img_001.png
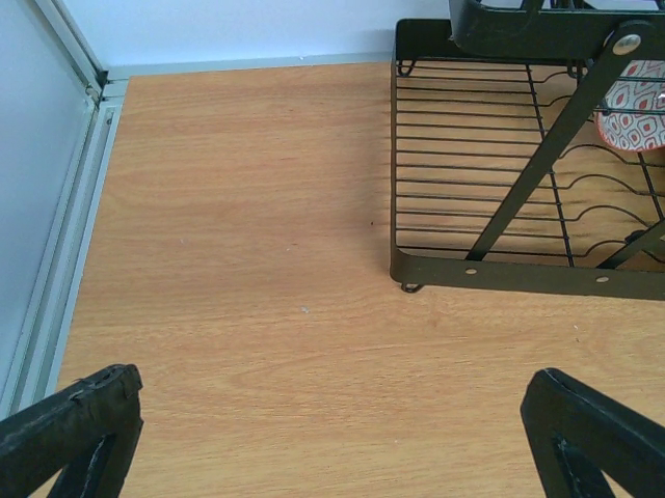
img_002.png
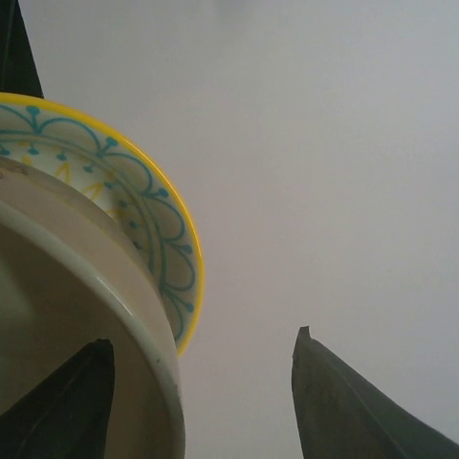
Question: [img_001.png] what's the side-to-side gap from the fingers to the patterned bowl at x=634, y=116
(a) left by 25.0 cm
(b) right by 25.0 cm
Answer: (b) right by 25.0 cm

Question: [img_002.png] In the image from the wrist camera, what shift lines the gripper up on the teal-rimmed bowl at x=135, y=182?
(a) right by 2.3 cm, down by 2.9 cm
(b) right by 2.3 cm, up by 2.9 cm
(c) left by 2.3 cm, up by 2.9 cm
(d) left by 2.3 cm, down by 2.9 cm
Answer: (c) left by 2.3 cm, up by 2.9 cm

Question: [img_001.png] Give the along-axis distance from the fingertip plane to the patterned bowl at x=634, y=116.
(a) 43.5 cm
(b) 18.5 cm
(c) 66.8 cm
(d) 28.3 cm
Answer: (d) 28.3 cm

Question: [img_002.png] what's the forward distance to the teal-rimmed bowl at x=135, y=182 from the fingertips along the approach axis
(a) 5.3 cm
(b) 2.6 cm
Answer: (a) 5.3 cm

